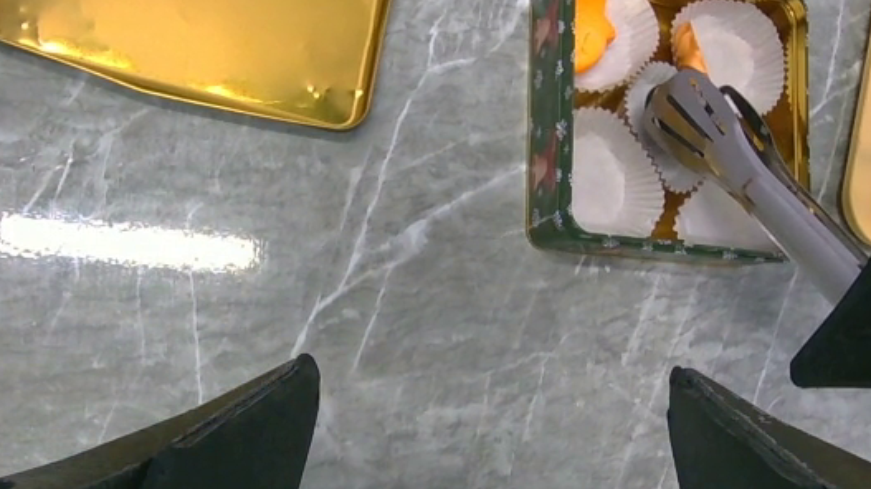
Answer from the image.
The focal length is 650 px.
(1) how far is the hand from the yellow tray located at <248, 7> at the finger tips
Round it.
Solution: The yellow tray located at <248, 7> is 27cm away.
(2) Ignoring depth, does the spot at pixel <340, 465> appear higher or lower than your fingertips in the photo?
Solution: In the photo, the spot at pixel <340, 465> appears lower than the fingertips.
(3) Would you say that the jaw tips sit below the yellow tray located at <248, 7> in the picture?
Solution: Yes.
